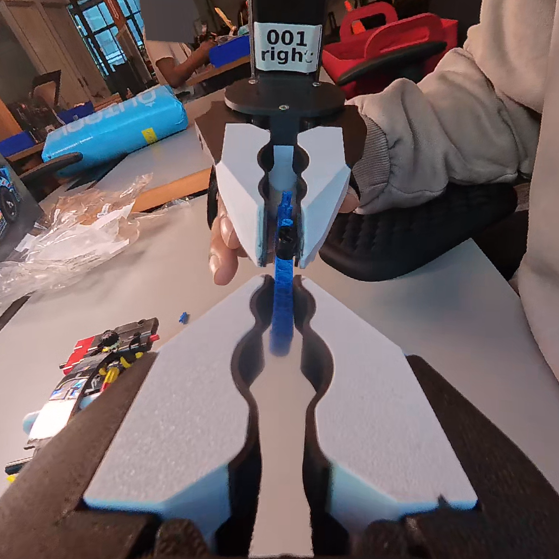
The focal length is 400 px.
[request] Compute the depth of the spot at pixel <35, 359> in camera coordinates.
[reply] Around 44.1 cm.
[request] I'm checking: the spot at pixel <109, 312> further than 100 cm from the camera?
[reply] No.
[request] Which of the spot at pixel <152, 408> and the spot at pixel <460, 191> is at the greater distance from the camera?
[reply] The spot at pixel <460, 191>.
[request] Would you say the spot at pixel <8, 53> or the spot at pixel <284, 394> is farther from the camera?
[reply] The spot at pixel <8, 53>.
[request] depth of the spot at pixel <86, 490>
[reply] Around 6.3 cm.
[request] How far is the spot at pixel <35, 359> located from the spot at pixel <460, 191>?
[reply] Around 47.9 cm.
